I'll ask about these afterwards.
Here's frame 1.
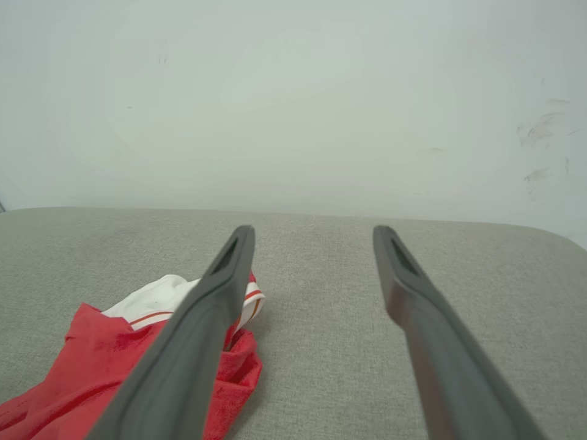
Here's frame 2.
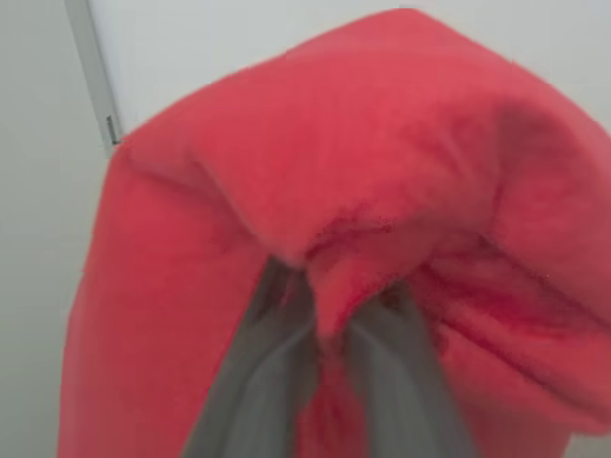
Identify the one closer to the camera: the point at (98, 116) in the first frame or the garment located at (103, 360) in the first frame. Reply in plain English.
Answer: Between the garment located at (103, 360) in the first frame and the point at (98, 116) in the first frame, the nearer to the camera turns out to be the garment located at (103, 360) in the first frame.
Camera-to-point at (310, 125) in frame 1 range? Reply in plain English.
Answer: The range from the camera to the point at (310, 125) in frame 1 is 604 mm.
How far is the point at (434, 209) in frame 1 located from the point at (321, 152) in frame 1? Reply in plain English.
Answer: Measured point to point, the point at (434, 209) in frame 1 and the point at (321, 152) in frame 1 are 280 mm apart.
